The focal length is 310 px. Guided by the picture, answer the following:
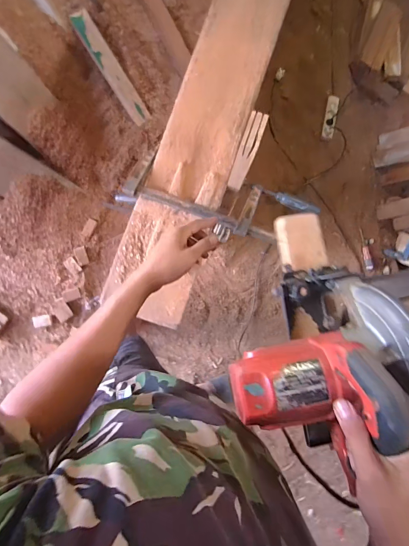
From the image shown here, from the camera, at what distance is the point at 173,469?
0.247 meters

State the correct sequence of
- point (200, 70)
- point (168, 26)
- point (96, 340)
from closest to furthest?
1. point (96, 340)
2. point (200, 70)
3. point (168, 26)

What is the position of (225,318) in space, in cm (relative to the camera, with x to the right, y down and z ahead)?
(9.6, 19.9, 140.6)

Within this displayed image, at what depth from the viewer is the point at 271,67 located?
158.2 cm

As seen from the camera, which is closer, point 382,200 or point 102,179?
point 102,179

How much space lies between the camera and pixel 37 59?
1113 millimetres

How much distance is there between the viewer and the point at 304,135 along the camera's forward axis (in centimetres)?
155.2

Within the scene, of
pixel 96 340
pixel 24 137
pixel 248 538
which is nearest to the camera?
pixel 248 538

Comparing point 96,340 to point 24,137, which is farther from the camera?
point 24,137

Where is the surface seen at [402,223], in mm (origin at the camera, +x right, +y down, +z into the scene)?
(905, -228, 1411)

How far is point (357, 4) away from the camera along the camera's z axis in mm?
1507

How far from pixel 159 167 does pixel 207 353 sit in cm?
88.0

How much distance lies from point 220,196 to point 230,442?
1.891 ft

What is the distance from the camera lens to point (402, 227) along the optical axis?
4.622 ft

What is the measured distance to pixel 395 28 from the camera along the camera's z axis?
141.7 cm

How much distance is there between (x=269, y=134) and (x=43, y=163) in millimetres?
998

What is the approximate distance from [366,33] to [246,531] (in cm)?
198.1

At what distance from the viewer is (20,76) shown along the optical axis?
0.989 meters

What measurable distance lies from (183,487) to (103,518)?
0.202 feet

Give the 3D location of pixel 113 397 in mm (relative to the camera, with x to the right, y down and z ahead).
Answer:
(-151, 206, 532)

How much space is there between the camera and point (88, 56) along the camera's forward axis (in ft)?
3.866

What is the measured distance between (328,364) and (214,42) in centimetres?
85.0

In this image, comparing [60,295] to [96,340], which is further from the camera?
[60,295]
